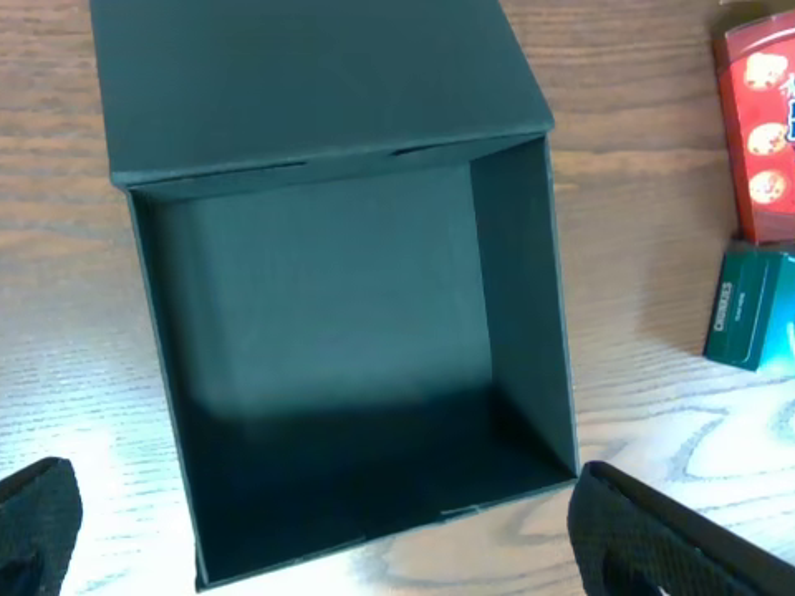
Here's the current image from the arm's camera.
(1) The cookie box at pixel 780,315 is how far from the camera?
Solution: 33.9 cm
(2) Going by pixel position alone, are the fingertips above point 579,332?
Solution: No
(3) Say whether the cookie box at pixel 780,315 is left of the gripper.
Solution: No
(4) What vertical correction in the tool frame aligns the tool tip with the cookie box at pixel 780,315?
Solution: Down by 8.7 cm
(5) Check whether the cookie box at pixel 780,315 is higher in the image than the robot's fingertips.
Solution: Yes
